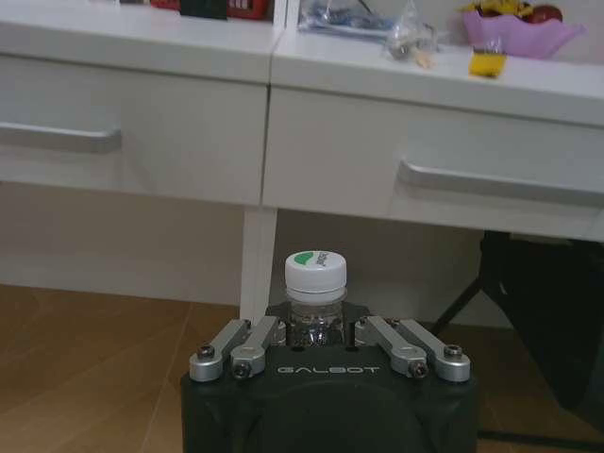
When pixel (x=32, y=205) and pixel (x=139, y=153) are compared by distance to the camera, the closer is pixel (x=139, y=153).
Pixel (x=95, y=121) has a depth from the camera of 0.341 m.
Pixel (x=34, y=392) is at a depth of 0.806 m.
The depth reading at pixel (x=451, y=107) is 0.332 m.
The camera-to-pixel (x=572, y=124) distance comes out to 0.338 m.
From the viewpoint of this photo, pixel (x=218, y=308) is 1.067 m away.
